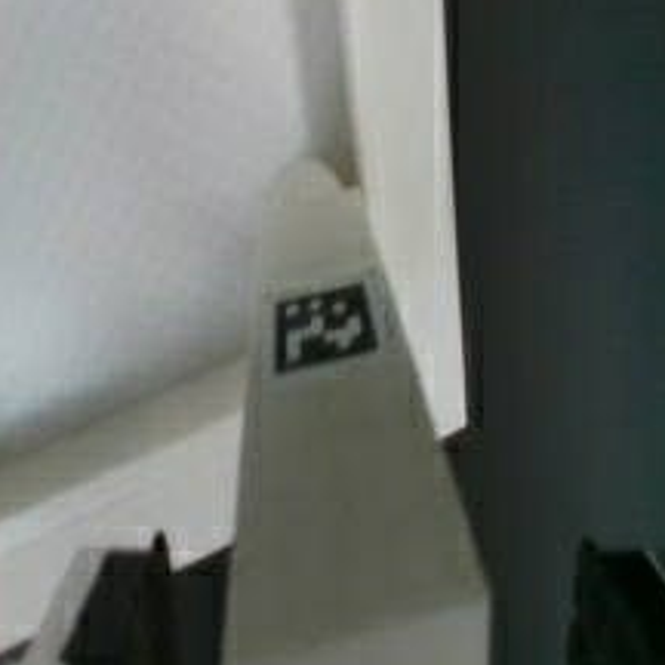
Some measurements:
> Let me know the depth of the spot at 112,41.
The depth is 15.8 centimeters.
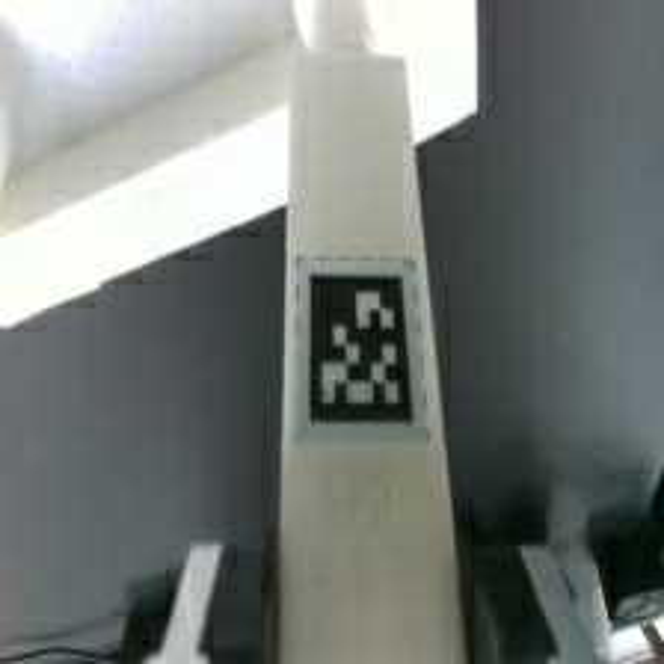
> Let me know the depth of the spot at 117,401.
The depth is 30.9 centimeters.
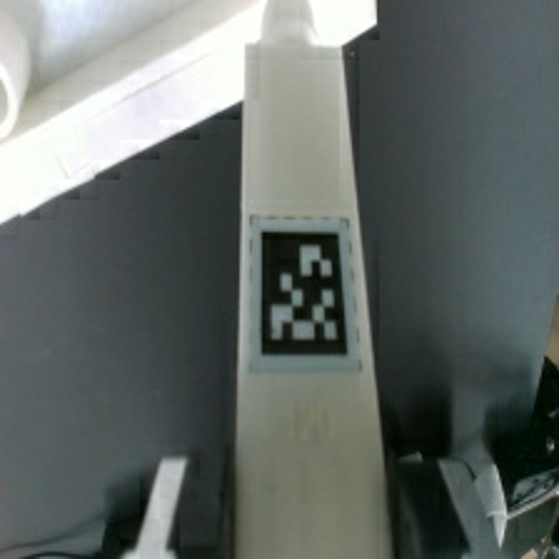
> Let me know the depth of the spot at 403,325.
The depth is 38.2 centimeters.
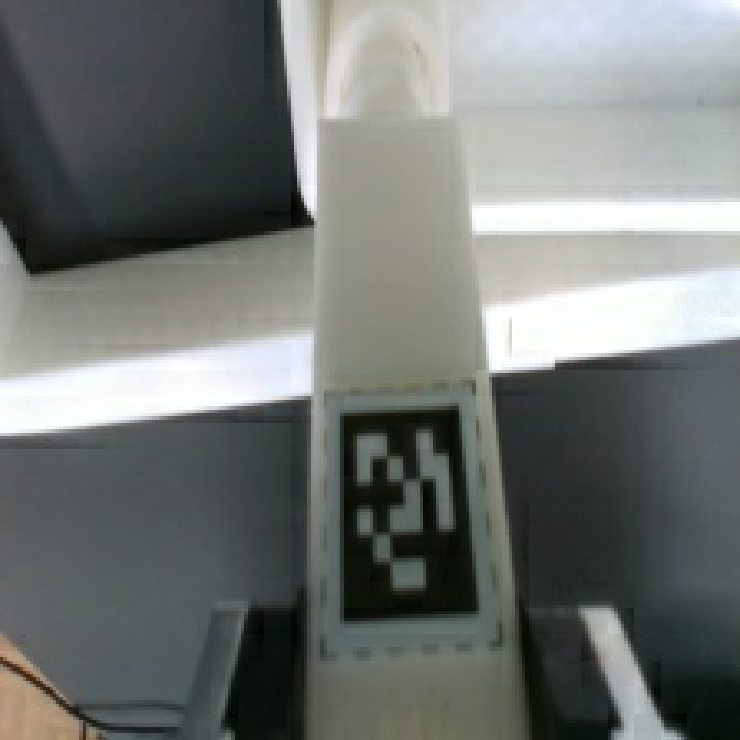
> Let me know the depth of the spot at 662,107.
The depth is 16.6 centimeters.
